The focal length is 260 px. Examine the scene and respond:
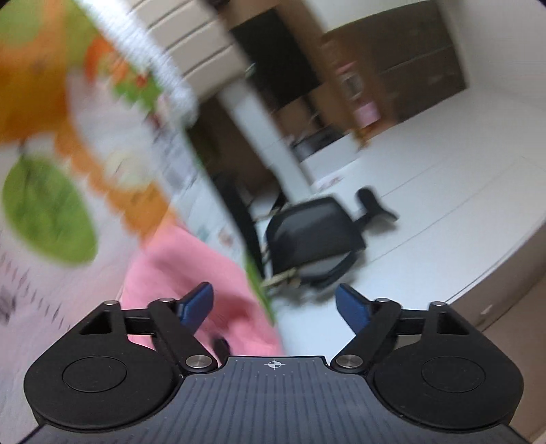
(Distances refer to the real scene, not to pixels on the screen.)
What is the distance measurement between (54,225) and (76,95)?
23.6 centimetres

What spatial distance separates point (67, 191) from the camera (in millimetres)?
251

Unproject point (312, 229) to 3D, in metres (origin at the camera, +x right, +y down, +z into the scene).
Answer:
(0.190, 0.009, 1.240)

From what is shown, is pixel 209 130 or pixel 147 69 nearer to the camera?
pixel 147 69

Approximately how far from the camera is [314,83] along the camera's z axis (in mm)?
1715

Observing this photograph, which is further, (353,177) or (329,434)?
(353,177)

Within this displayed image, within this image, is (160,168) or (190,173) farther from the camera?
(190,173)

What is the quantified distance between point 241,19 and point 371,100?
123.2cm

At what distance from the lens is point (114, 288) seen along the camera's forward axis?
267mm

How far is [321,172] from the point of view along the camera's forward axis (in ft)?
5.827

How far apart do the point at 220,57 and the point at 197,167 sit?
0.805 metres

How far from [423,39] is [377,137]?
103.5 centimetres

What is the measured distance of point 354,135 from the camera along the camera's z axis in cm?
187.5

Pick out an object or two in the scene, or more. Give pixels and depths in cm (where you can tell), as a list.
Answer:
- black office chair [313, 239]: 119.3 cm
- cartoon-printed sheet [44, 211]

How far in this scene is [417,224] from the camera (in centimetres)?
110.1

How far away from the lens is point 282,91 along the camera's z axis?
1.706m

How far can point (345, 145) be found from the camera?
1.706m

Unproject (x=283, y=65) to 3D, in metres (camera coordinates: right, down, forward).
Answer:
(0.070, -1.179, 1.615)
